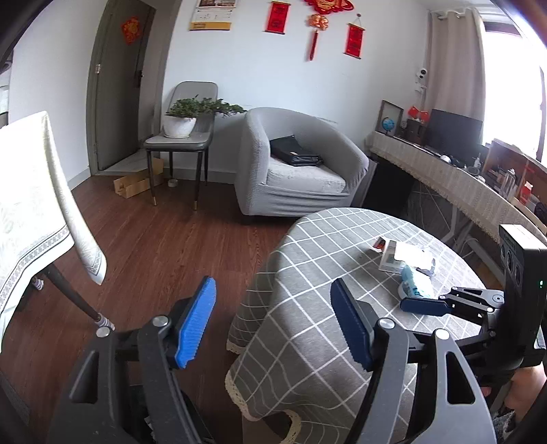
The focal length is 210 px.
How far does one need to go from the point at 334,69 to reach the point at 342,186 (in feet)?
3.232

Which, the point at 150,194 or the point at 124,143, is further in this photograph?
the point at 124,143

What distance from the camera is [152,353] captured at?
5.9cm

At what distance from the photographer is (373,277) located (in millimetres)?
272

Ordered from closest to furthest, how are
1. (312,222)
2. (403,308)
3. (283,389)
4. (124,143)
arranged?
(283,389) < (403,308) < (312,222) < (124,143)

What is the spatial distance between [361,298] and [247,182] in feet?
2.948

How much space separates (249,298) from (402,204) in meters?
1.745

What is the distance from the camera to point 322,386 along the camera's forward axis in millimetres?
140

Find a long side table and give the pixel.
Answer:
(455, 178)

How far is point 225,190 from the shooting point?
1.586 metres

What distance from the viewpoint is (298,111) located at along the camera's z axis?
1427mm

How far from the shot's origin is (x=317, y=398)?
137 mm

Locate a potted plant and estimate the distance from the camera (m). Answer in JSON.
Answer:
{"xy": [181, 123], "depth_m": 1.097}

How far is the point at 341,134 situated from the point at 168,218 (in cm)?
124.0

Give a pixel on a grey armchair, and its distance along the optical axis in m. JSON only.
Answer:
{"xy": [305, 179], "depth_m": 1.084}

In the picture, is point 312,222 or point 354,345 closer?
point 354,345

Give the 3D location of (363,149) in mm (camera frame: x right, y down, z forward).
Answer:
(793, -667, 1620)

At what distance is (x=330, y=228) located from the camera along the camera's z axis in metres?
0.362

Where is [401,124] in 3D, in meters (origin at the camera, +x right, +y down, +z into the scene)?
(1.156, -0.909, 1.447)

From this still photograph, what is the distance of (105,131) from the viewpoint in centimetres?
150.1
